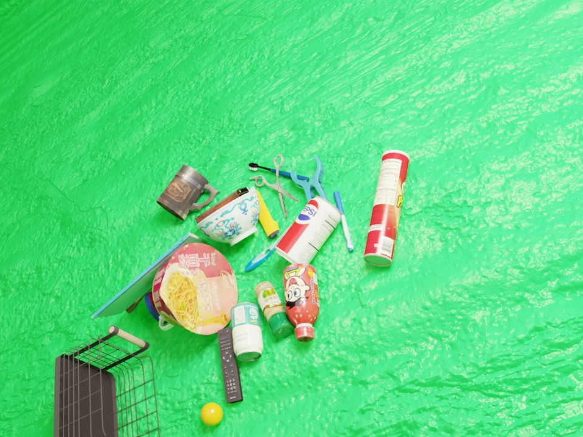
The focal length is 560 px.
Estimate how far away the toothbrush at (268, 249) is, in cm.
113.8
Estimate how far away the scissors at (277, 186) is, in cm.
120.4
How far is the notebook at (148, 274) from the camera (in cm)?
117.1
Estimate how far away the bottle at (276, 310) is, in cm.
104.8
